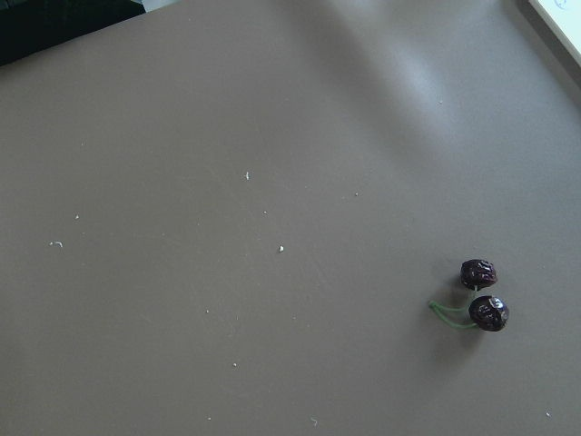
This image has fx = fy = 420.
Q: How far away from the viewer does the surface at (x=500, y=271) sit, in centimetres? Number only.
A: 34.3
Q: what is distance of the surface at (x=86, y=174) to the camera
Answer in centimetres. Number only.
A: 36.5
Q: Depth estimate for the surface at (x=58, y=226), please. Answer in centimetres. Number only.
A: 35.2
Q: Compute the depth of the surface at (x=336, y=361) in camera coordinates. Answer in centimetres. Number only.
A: 32.2
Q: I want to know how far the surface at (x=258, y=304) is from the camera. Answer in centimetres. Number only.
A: 33.4
